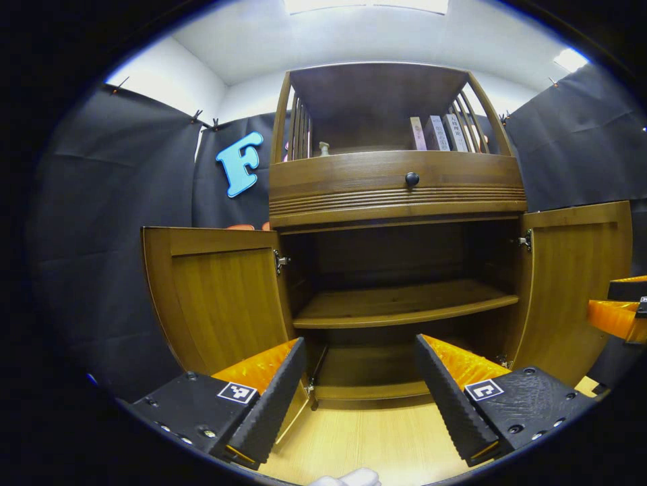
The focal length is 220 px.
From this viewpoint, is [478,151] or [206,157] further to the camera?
[206,157]

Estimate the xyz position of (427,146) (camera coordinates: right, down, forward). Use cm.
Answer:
(32.9, -36.9, 58.9)

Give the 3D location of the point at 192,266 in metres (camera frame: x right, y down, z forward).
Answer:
(-0.152, 0.028, 0.213)

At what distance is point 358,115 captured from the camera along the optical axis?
0.681m

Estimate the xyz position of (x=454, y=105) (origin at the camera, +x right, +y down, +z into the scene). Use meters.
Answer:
(0.425, -0.561, 0.505)

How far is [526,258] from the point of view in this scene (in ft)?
0.985

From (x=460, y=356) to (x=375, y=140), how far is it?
836 millimetres

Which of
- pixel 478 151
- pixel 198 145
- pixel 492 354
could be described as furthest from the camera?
pixel 198 145

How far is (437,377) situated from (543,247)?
40.2cm

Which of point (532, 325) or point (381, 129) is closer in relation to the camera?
point (532, 325)

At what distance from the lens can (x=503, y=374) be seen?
0.059 m

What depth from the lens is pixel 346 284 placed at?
724 millimetres

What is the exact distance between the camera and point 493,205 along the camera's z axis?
12.55 inches

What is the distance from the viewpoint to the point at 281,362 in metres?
0.114

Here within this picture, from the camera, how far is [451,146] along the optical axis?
538mm

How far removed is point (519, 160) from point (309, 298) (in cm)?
137.6

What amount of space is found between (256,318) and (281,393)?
256 mm

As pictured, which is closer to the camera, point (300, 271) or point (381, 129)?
point (300, 271)

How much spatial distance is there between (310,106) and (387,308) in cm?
78.1

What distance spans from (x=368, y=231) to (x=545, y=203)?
0.965 m

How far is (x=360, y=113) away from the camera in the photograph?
0.669 meters

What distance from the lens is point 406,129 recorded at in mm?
698

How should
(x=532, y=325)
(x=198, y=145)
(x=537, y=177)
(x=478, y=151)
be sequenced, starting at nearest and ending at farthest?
1. (x=532, y=325)
2. (x=478, y=151)
3. (x=537, y=177)
4. (x=198, y=145)
